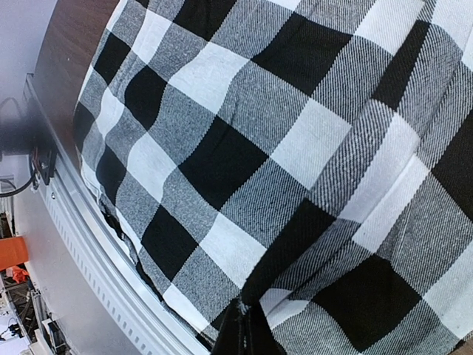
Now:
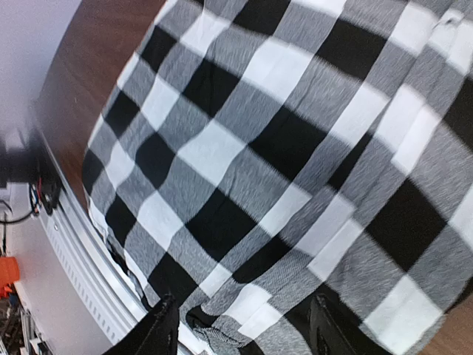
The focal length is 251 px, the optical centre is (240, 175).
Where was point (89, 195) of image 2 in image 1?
[81, 153]
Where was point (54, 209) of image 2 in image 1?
[51, 178]
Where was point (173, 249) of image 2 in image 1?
[167, 200]
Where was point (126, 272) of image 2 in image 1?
[120, 236]
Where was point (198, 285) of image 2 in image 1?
[198, 244]
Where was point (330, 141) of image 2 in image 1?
[356, 44]
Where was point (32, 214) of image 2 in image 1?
[32, 186]
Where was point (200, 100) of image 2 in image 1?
[195, 22]
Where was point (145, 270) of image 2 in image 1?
[138, 230]
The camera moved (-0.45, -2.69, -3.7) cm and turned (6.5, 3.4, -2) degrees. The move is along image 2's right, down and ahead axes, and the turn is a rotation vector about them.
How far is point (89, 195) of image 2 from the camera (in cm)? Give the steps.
Match in image 1: (81, 153)
Lens distortion: too large to triangulate
Estimated depth: about 24.8 cm
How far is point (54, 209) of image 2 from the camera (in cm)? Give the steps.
Match in image 1: (51, 178)
Lens distortion: too large to triangulate
Estimated depth: about 31.4 cm
